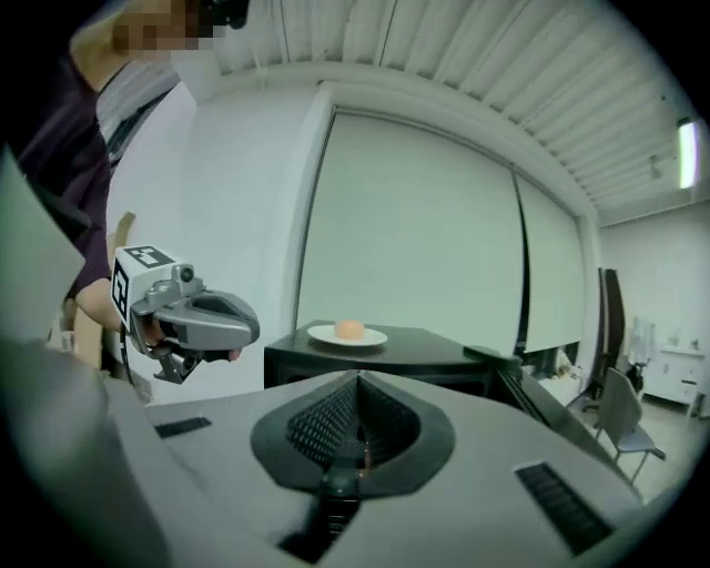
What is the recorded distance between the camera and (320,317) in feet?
2.815

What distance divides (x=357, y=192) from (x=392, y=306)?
72.3 centimetres

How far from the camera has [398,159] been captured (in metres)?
1.015

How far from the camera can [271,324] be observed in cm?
64.4

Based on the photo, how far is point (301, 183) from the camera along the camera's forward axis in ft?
2.418

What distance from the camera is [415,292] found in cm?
95.3

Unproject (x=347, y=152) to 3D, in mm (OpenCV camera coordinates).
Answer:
(-64, -929, 976)

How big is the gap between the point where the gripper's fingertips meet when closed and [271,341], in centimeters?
66.1

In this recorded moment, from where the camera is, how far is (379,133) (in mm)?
1019

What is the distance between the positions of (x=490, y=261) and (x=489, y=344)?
0.622 m

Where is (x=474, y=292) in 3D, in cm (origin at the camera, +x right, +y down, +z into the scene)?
(80.6, 3.8, 101.8)

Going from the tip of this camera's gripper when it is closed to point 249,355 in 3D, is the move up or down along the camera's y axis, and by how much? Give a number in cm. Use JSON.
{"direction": "down", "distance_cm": 25.1}

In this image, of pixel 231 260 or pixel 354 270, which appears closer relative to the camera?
pixel 231 260

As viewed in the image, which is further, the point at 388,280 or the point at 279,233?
the point at 388,280

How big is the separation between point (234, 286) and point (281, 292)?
0.775ft

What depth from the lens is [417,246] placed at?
0.976 m

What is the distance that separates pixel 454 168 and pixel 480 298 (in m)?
1.047

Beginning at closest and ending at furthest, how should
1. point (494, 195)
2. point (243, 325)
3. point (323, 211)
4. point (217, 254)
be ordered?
point (243, 325)
point (217, 254)
point (323, 211)
point (494, 195)

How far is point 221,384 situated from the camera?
1.998 ft

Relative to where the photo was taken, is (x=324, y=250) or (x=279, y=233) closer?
(x=279, y=233)

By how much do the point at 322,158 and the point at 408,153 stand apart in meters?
0.638

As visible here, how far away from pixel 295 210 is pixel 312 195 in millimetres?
267

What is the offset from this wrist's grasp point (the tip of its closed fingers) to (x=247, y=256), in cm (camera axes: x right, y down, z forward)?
(-48.4, -18.8, 56.5)

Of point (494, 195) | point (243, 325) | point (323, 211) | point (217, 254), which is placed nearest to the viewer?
point (243, 325)

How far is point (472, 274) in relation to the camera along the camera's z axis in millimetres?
1022

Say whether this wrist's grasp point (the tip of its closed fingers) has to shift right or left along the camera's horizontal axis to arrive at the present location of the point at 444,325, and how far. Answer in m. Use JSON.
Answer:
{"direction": "right", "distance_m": 0.553}

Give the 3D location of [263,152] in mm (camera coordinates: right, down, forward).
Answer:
(-530, -761, 725)
